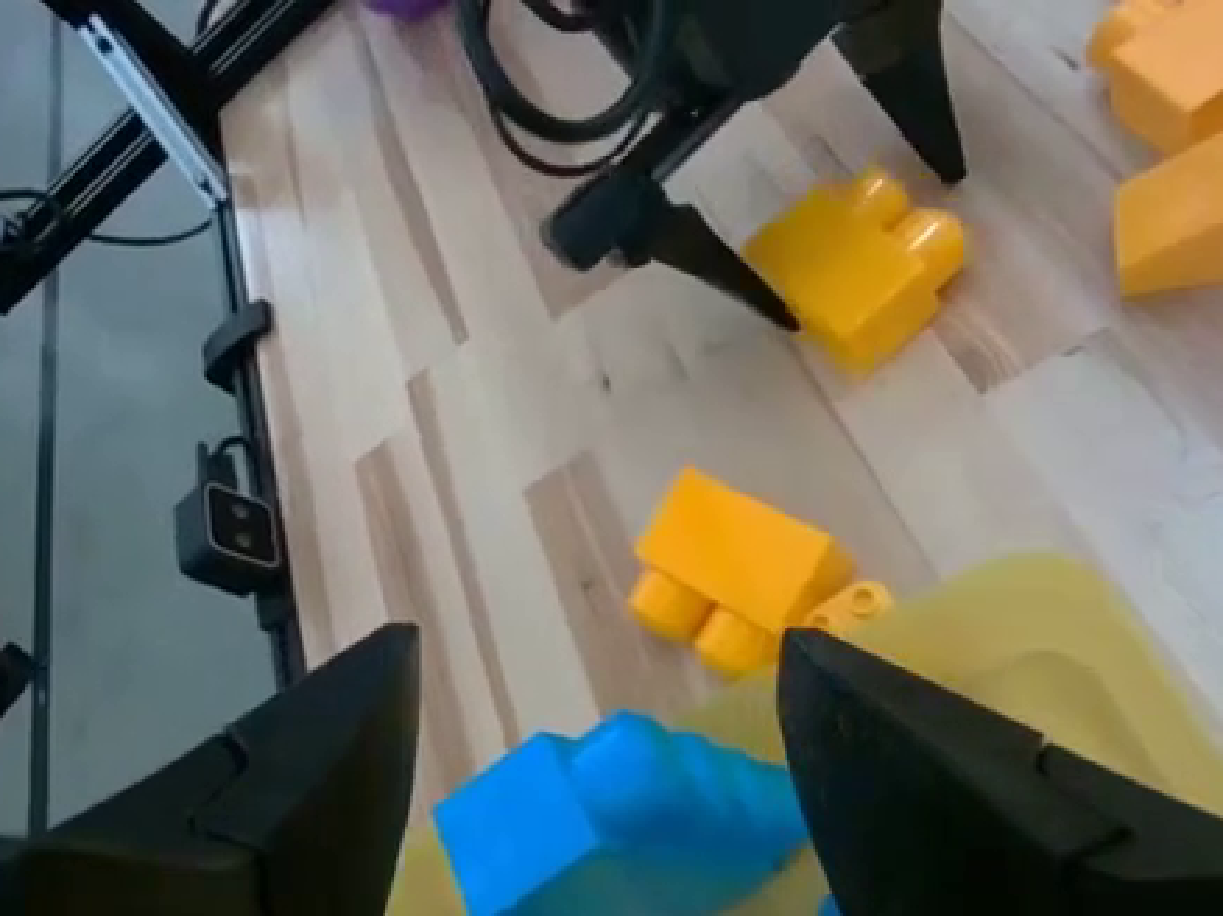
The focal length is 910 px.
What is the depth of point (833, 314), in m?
0.33
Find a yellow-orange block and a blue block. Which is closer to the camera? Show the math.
Yellow-orange block: pixel (861, 255), depth ≈ 32.8 cm
Blue block: pixel (624, 828), depth ≈ 20.8 cm
Compare the depths: 20.8 < 32.8
Answer: blue block
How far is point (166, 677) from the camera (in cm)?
188.5
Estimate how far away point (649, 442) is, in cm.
38.9
